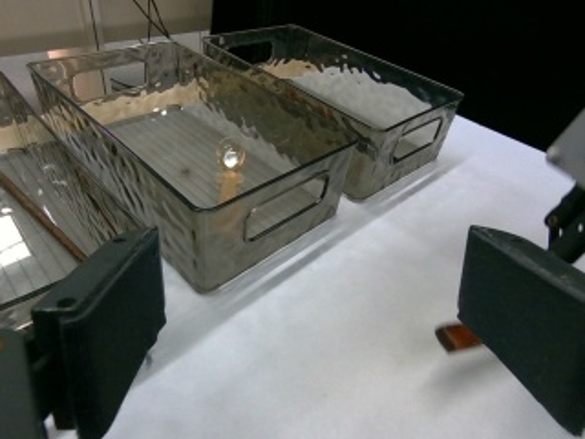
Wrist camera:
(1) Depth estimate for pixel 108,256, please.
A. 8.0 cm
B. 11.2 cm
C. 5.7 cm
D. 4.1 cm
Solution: A
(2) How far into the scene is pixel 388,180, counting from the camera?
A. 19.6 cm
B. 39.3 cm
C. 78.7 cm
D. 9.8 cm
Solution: B
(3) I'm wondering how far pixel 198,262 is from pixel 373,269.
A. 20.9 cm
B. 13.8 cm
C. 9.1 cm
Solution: B
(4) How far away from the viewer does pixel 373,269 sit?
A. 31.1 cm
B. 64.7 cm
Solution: A
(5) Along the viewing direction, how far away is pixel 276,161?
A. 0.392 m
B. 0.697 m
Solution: A
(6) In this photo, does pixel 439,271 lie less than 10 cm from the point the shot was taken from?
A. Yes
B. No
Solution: B
